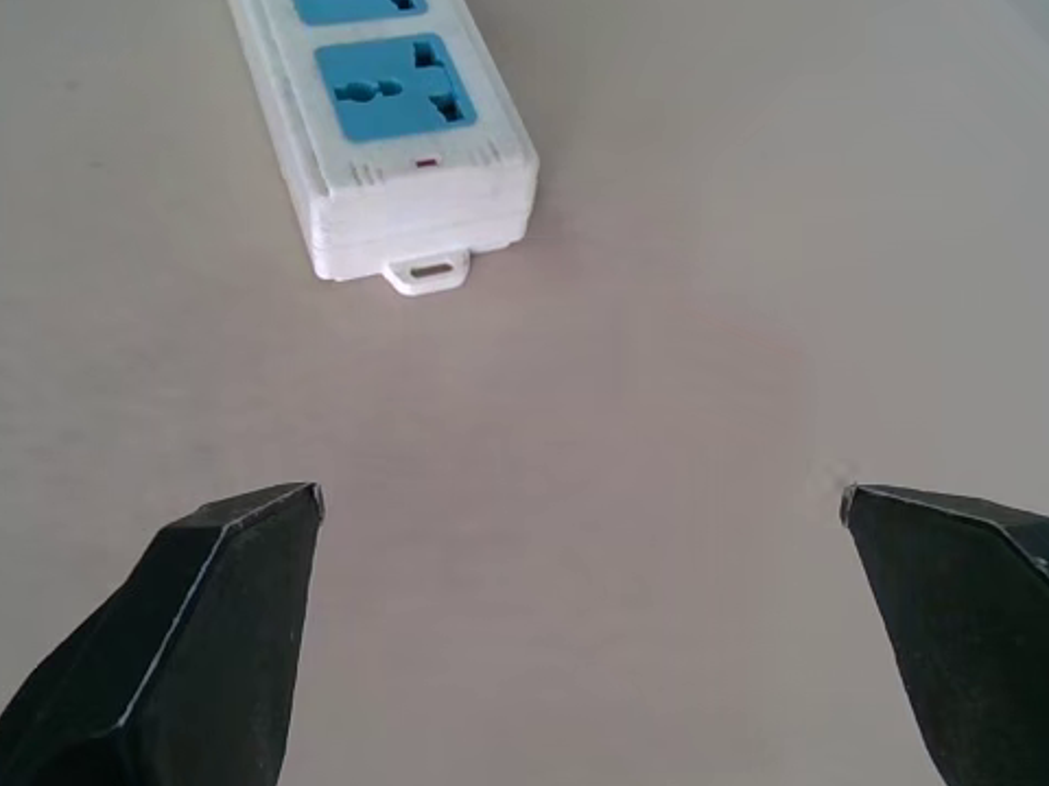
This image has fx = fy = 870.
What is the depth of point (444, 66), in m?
0.223
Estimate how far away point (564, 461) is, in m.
0.215
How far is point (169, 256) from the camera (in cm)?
22.3
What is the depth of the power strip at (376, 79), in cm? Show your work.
Physical size ~ 6.0 cm
Edge pixels: (266, 115), (485, 44)
Size in pixels = sqrt((485 - 266)**2 + (115 - 44)**2) = 230 px
Depth = focal length * physical size / size in pixels = 870 * 6.0 / 230 = 22.7 cm
